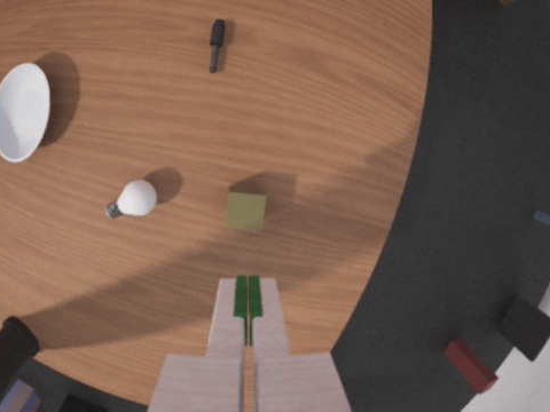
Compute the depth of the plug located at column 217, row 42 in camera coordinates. ~19.9 cm
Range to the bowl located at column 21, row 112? ~17.7 cm
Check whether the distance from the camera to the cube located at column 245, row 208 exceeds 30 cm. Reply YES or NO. NO
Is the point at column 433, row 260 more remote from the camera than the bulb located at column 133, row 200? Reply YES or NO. YES
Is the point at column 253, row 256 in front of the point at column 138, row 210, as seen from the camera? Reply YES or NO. NO
